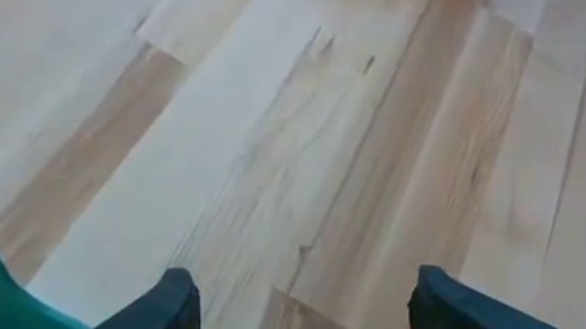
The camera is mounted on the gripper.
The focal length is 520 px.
Question: How far is pixel [407, 29] from where the picture was taken?
Answer: 14 inches

Question: In terms of distance from the camera, does pixel [372, 131] exceed pixel [8, 266]? True or false?
Answer: true

Question: In this picture, how far from the camera is pixel [339, 110]?
Answer: 12 inches

Question: Compute the depth of pixel [283, 42] in camera coordinates.
Answer: 12 inches

Question: Work out how far pixel [207, 70] is from the camera's viewpoint.
Answer: 11 inches

